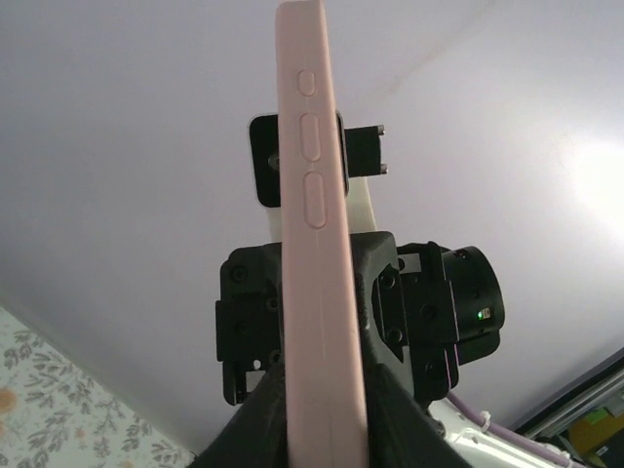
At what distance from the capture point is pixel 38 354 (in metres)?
0.57

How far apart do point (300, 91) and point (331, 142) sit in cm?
1.4

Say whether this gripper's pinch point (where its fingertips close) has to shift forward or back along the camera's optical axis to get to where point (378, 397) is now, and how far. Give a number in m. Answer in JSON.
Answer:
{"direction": "back", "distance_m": 0.021}

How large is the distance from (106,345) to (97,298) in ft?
0.25

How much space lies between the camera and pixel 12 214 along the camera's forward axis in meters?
0.60

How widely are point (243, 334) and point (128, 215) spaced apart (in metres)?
0.48

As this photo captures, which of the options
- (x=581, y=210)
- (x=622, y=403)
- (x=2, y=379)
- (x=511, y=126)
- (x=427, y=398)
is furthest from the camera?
(x=622, y=403)

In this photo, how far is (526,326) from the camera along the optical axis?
2.181ft

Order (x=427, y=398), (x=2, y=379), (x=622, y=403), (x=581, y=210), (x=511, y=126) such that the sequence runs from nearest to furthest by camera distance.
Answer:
(x=427, y=398), (x=2, y=379), (x=511, y=126), (x=581, y=210), (x=622, y=403)

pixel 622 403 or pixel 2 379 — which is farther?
pixel 622 403

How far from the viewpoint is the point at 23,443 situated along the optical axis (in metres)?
0.48

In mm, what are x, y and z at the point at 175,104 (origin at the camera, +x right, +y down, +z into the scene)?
(-182, -171, 562)

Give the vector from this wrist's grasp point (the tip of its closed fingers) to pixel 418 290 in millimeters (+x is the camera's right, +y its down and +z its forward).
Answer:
(44, -9, 93)

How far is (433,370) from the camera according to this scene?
179mm

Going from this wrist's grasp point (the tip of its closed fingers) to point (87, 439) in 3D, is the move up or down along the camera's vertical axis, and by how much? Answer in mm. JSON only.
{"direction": "down", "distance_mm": 225}

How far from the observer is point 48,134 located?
0.57 metres

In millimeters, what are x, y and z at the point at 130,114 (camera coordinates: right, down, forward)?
(-242, -159, 564)

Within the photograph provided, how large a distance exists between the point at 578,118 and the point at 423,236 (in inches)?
10.47

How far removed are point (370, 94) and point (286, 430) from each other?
53.6 cm

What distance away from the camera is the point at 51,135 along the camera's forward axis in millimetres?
568

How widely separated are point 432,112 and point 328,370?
1.809 feet

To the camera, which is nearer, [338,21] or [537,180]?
[338,21]

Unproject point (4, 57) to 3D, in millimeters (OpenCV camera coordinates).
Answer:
(-390, -224, 538)

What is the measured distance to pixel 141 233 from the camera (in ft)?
2.00

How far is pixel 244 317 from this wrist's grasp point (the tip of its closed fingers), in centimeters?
9.7

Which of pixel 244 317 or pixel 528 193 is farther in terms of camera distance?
pixel 528 193

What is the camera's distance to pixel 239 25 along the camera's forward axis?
536 mm
